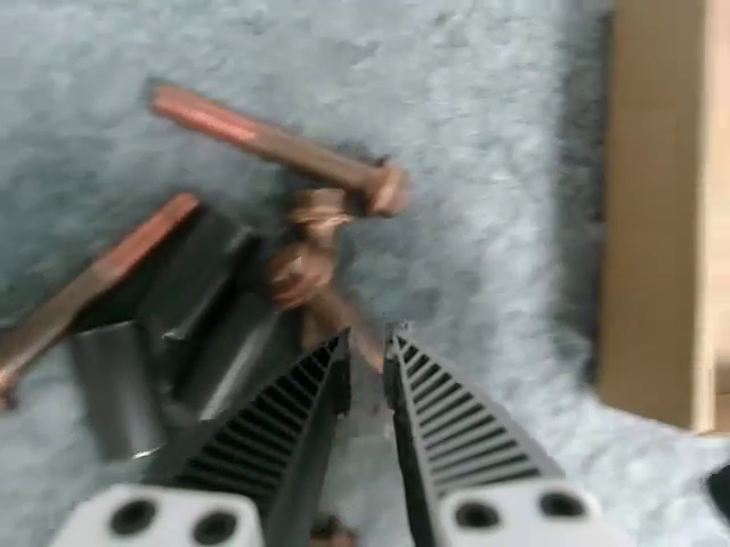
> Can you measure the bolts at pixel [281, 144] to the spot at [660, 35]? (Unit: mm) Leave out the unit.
129
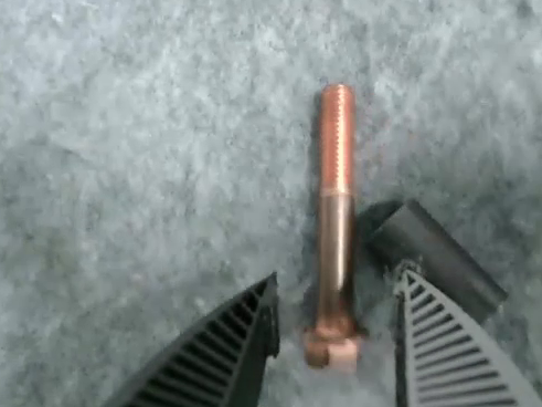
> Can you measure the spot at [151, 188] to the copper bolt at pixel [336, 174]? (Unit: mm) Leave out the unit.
57
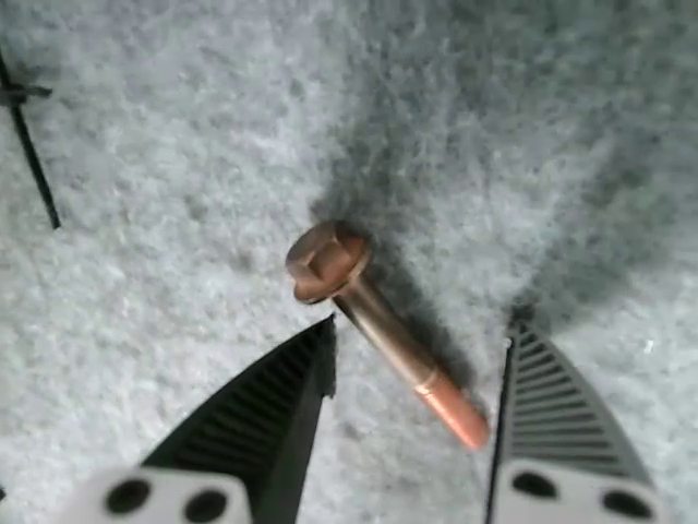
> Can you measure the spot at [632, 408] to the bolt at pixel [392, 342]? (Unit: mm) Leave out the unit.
56
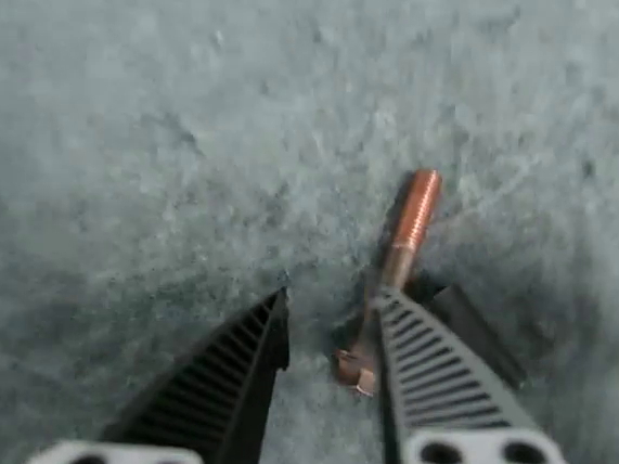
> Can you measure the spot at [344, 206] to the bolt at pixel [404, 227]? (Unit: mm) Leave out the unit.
21
